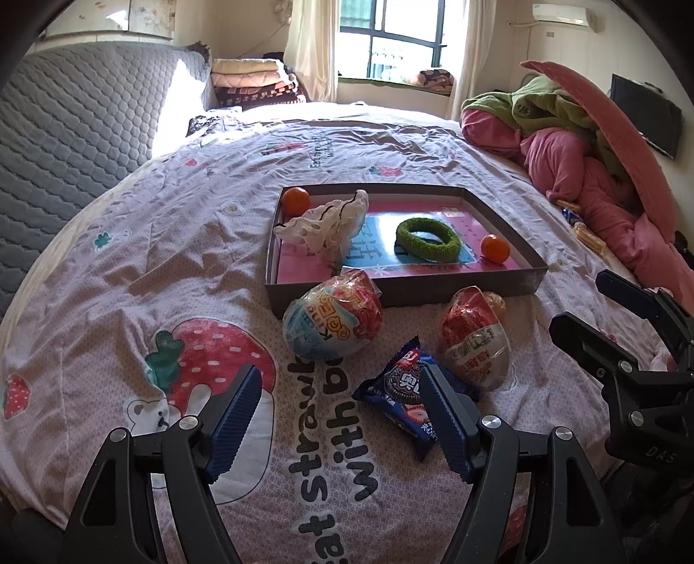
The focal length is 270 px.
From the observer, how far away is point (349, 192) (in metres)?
0.390

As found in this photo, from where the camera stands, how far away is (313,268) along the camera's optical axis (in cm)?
27.4

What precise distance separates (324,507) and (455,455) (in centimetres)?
10.6

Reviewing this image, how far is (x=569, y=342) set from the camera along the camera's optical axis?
0.320 ft

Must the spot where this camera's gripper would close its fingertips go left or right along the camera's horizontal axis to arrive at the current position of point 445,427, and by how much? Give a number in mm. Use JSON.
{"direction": "right", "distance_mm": 36}

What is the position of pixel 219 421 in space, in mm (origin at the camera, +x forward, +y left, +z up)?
(73, 40, -40)

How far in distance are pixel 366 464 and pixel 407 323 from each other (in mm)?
122

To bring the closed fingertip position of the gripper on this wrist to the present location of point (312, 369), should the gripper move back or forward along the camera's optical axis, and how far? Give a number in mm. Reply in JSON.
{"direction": "forward", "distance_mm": 66}

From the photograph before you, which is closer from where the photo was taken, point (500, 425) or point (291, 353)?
point (500, 425)

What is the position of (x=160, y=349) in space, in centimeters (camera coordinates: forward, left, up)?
(19.0, 15.7, -4.5)

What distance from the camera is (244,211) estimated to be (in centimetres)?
36.1

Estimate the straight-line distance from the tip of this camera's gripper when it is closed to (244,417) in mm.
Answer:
55

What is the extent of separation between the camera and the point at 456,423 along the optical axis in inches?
2.97

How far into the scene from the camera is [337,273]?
270mm

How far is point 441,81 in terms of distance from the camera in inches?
82.07

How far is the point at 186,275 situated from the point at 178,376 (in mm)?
139

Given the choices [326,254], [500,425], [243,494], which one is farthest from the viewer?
[326,254]

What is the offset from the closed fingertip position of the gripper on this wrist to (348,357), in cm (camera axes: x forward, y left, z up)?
(7.3, -0.4, -1.1)

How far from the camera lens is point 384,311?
0.234m

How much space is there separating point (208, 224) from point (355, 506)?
341mm

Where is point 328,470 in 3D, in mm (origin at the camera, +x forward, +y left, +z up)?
(143, 9, -109)

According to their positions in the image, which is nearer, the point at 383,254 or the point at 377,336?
the point at 377,336

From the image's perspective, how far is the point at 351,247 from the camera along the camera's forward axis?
305mm

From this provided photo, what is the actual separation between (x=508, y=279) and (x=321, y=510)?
0.860 feet

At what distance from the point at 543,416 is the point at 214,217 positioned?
1.403 ft

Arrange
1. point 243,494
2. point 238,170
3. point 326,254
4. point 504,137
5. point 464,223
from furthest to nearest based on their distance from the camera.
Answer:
point 504,137 > point 238,170 > point 464,223 > point 326,254 > point 243,494
